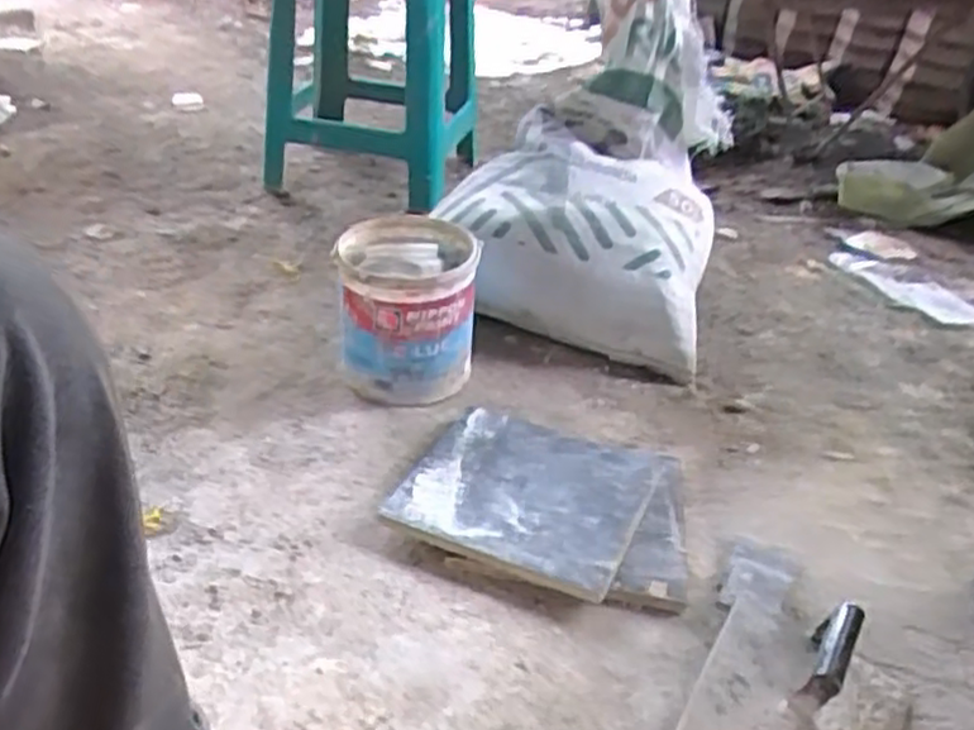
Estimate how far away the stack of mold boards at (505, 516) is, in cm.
98.0
